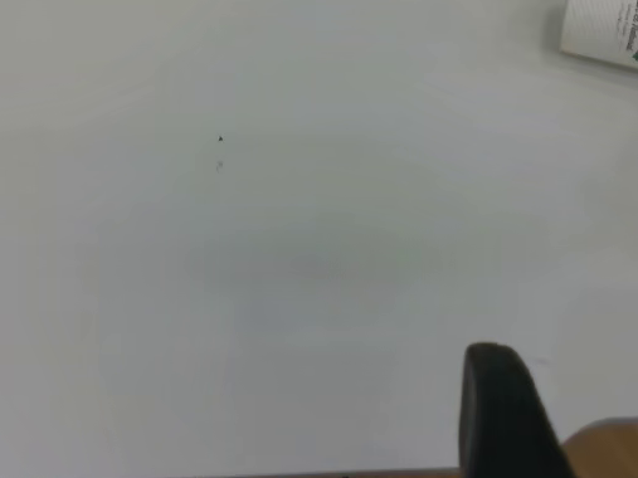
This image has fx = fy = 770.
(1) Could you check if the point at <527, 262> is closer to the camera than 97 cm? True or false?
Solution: true
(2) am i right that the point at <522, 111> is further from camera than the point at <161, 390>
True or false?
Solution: true
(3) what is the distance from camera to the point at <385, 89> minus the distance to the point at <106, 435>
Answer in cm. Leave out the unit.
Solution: 10.7
